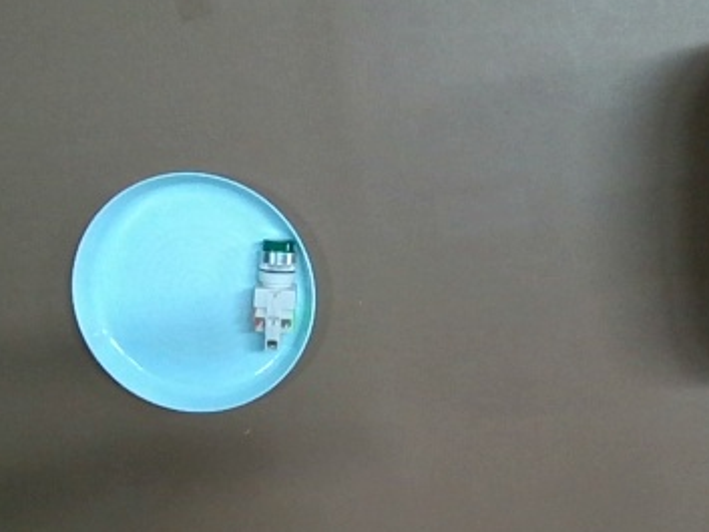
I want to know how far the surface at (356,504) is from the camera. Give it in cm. about 63.3 centimeters
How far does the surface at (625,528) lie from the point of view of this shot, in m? about 0.633 meters
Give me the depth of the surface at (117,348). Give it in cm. about 61.0 centimeters
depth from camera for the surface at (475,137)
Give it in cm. about 58.6 centimeters
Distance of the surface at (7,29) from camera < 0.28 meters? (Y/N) N
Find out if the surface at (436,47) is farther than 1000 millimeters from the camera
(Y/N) N
